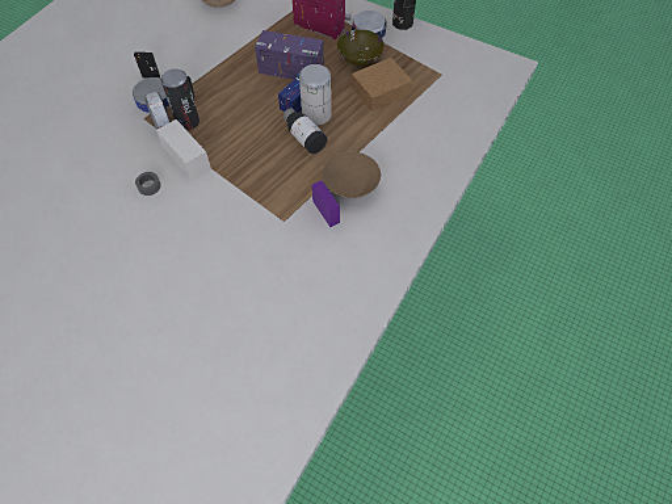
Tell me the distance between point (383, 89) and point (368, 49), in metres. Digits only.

0.18

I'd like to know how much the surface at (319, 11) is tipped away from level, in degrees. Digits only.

90

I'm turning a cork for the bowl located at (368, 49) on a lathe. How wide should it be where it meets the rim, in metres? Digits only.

0.11

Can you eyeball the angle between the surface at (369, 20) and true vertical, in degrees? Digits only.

90

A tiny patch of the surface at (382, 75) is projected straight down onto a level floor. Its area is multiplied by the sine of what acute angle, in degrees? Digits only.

90

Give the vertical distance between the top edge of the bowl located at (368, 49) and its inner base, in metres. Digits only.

0.04

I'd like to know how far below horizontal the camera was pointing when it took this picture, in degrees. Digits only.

59

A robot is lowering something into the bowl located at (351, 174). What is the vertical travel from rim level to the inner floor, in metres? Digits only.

0.03

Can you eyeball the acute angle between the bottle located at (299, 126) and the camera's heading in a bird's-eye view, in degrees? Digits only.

36

